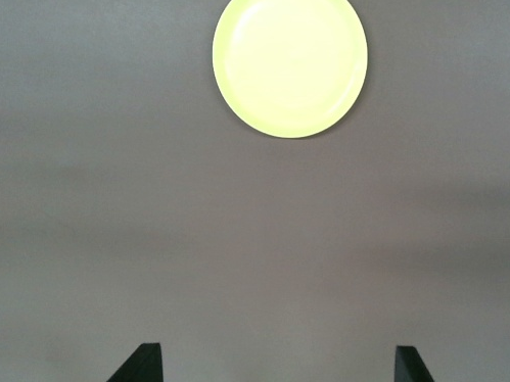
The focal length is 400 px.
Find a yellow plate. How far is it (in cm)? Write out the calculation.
Location: (289, 39)
Endpoints: (213, 55), (366, 55)
Apparent size = 366 - 213 = 153 px
Real size: about 18.4 cm
Distance from the camera = focal length * real size / apparent size = 400 * 18.4 / 153 = 48.1 cm
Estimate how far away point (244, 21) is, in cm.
47.0
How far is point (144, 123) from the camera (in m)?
0.52
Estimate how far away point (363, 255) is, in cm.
55.8
